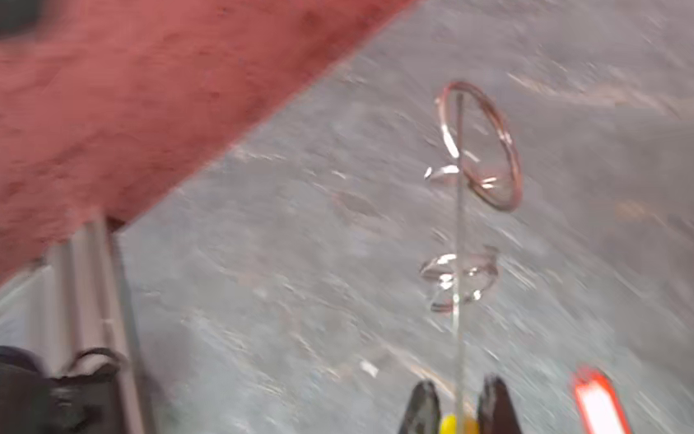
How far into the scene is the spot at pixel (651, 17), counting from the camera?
46.0cm
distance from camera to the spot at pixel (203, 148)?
71.3cm
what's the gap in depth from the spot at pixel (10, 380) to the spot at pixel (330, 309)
7.6cm
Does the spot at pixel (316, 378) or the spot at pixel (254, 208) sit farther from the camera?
The spot at pixel (254, 208)
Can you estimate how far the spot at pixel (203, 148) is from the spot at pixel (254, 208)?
17.4cm
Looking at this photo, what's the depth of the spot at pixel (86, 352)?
54.2cm
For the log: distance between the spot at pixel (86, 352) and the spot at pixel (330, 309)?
21.9cm
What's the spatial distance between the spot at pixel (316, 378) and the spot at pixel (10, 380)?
18.1cm
